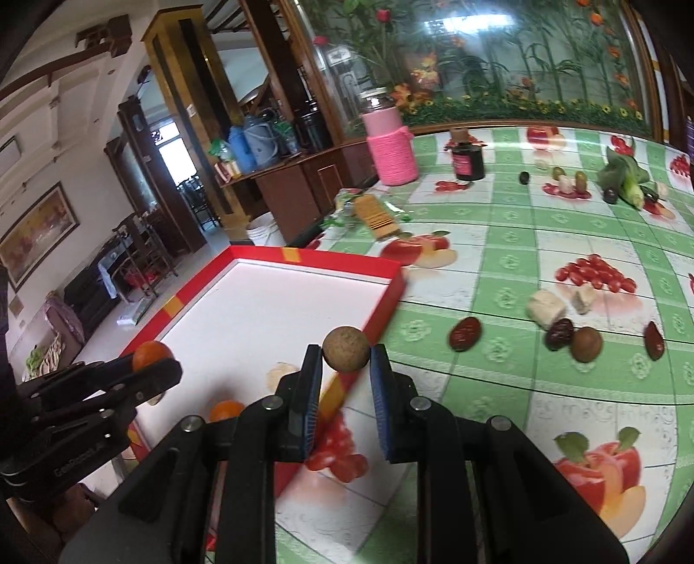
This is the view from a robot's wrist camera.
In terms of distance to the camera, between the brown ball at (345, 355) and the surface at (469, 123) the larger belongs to the surface at (469, 123).
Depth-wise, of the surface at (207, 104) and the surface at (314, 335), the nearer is the surface at (314, 335).
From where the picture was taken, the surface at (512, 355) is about 15 cm away.
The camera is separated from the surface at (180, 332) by 28 cm.
